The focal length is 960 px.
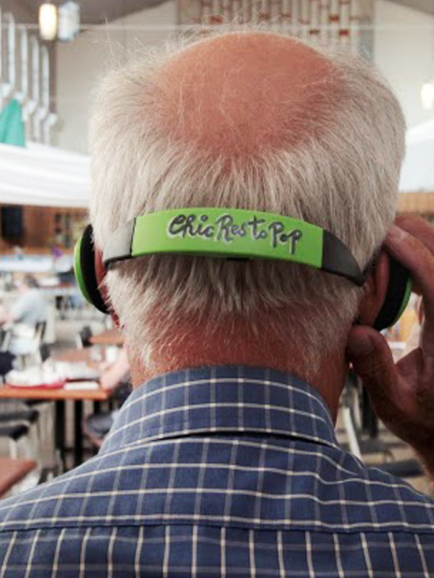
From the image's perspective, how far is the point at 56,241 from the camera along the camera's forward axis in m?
21.2

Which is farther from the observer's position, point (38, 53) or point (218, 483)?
point (38, 53)

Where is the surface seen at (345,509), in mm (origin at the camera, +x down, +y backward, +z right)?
(167, -729, 97)

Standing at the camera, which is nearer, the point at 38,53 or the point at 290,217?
the point at 290,217

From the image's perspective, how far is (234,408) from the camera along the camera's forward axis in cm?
77

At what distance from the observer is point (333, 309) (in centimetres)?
84

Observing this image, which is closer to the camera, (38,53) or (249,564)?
(249,564)

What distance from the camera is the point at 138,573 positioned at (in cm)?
69

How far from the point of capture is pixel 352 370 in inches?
41.2

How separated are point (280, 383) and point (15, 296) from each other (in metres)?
12.8

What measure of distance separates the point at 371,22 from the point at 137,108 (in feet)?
70.5

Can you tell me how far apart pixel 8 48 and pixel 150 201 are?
19056 millimetres

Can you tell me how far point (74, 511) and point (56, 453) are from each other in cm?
543

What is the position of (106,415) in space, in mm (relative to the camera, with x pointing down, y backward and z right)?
(740, -5651, -645)

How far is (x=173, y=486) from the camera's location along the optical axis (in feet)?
2.37

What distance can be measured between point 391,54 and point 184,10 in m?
4.86

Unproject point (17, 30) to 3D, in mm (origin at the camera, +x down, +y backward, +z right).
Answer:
(-5182, -19427, -4005)

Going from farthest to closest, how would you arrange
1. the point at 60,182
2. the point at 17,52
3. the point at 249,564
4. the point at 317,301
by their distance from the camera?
the point at 17,52 → the point at 60,182 → the point at 317,301 → the point at 249,564

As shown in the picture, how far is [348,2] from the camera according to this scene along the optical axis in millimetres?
21274

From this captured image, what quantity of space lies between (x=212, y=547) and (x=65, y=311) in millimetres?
15440

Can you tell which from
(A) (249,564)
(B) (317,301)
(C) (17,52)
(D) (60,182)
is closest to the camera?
(A) (249,564)

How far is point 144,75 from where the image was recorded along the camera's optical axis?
0.90m

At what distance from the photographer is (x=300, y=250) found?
2.52 feet
